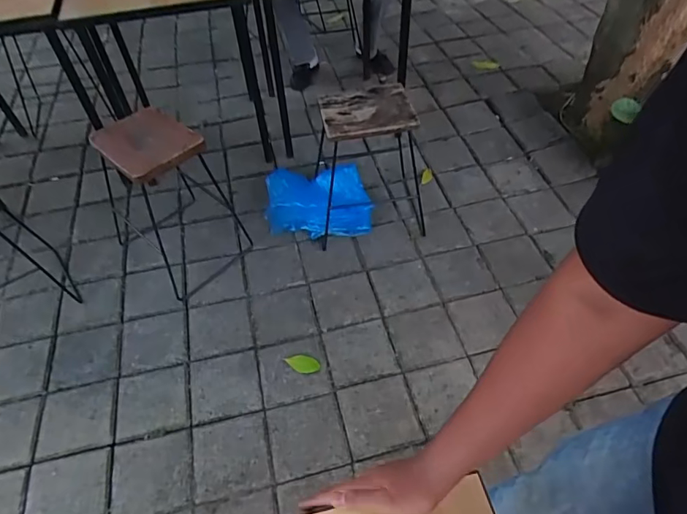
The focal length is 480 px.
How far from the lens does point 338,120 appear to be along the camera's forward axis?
1.52m

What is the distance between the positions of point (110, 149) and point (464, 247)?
1.26 m

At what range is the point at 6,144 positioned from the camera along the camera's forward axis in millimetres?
2338

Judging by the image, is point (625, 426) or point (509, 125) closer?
point (625, 426)

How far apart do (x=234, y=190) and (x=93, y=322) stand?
771 mm

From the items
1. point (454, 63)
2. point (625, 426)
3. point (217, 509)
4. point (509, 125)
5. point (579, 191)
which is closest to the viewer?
point (625, 426)

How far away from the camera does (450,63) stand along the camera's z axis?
103.79 inches

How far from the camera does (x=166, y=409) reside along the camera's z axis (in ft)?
4.68

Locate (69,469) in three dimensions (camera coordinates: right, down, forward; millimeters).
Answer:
(-756, 587, 1320)

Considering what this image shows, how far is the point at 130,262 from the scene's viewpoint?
5.973 feet

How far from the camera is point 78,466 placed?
132.2cm

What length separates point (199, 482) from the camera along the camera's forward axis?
1292 mm

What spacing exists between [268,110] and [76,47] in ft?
2.82

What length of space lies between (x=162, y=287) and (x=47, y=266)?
1.531 ft

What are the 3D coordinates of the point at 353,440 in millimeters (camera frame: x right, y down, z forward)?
(28, 517, 1345)

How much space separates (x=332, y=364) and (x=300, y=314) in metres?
0.24

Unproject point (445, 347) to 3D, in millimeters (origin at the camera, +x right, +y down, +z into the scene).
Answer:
(326, 291, 1529)

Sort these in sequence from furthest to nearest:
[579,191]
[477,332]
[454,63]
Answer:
[454,63]
[579,191]
[477,332]

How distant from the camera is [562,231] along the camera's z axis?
181.4 cm

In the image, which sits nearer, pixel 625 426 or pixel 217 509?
pixel 625 426

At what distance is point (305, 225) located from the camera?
1854 mm

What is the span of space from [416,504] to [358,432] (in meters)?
0.90

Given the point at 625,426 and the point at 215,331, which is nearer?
the point at 625,426
